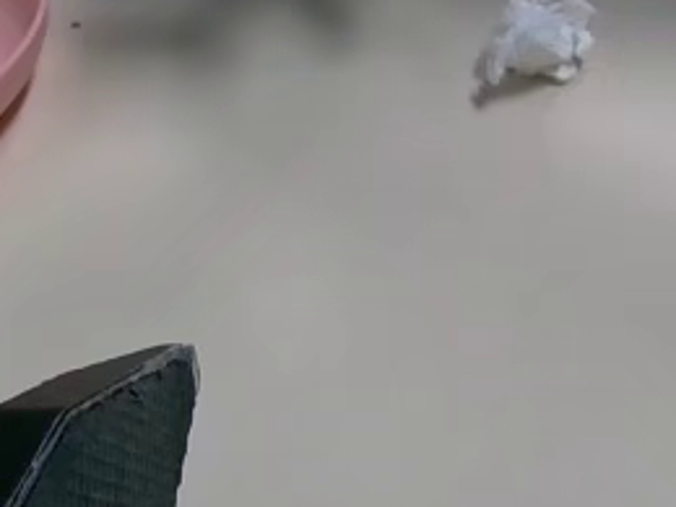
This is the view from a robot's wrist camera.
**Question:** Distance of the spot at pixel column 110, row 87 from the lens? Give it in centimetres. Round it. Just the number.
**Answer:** 37

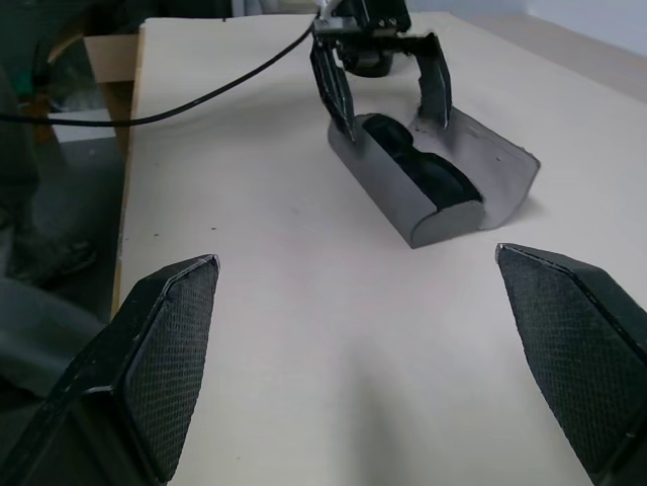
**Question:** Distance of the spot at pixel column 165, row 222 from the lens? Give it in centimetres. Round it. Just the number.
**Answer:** 28

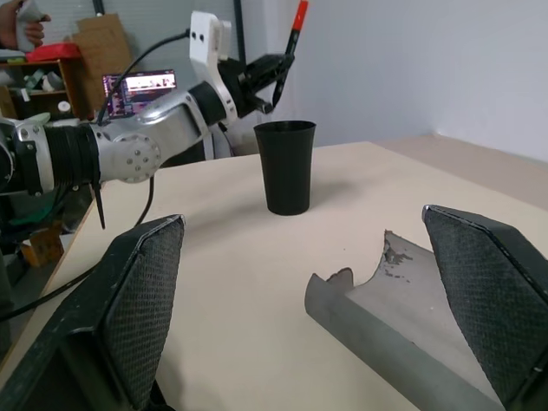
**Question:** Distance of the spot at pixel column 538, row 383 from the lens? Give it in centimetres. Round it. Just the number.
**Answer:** 6

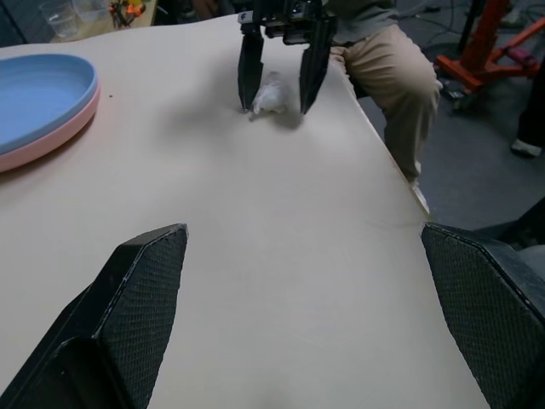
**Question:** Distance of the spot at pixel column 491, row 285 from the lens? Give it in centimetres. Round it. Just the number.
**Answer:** 7

